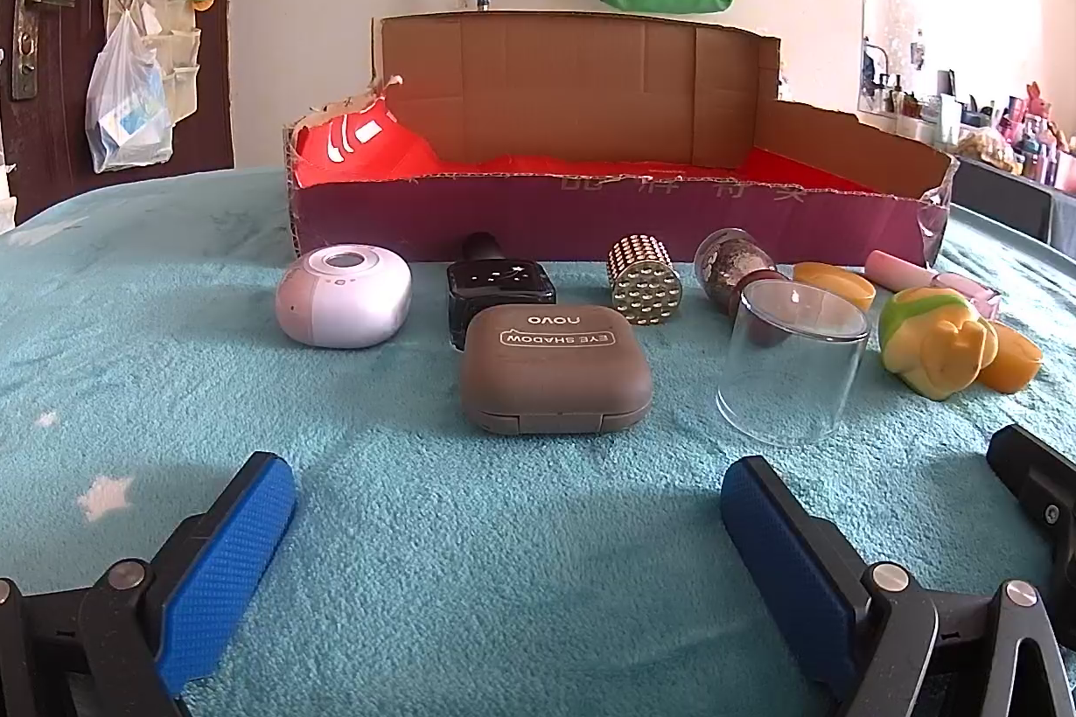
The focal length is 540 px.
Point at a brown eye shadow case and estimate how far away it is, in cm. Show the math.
Pixel: (541, 370)
Edge pixels: (461, 369), (649, 369)
Size in the image = 649 - 461 = 188 px
Physical size ~ 4.6 cm
Depth = focal length * physical size / size in the image = 540 * 4.6 / 188 = 13.2 cm
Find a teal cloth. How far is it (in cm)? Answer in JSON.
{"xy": [501, 662], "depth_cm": 7.3}
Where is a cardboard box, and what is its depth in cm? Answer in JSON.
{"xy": [681, 114], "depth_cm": 45.6}
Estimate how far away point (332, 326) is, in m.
0.163
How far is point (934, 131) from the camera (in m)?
1.103
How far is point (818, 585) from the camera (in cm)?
6.4
